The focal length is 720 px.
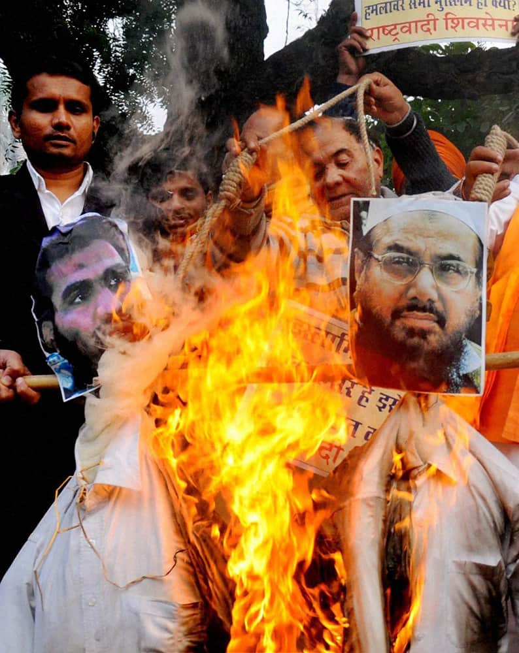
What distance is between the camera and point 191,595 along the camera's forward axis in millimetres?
2467

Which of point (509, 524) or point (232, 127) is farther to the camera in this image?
point (232, 127)

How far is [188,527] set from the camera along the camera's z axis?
2490 millimetres

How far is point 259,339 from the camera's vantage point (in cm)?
268

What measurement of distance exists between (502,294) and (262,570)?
135cm

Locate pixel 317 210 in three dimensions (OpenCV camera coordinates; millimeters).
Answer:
(227, -456, 2848)

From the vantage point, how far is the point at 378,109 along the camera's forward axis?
2762mm

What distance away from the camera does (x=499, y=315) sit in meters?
2.73

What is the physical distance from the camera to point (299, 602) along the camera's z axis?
8.22 ft

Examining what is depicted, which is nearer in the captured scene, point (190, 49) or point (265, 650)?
point (265, 650)

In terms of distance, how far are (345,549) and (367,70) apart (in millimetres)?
1816

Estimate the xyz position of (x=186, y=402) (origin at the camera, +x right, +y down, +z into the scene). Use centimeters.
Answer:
(-27, 28, 264)

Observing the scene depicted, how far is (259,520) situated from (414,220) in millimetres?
1175

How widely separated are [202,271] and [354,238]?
1.92 feet

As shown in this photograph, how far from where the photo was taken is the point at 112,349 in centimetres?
258

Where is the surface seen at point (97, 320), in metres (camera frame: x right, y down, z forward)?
(-0.58, -0.02, 2.60)

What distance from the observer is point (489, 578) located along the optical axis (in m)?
2.39

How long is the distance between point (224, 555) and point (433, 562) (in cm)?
71

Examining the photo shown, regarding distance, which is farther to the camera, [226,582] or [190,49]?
[190,49]

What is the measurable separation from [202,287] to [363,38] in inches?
45.7

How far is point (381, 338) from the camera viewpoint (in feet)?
8.20
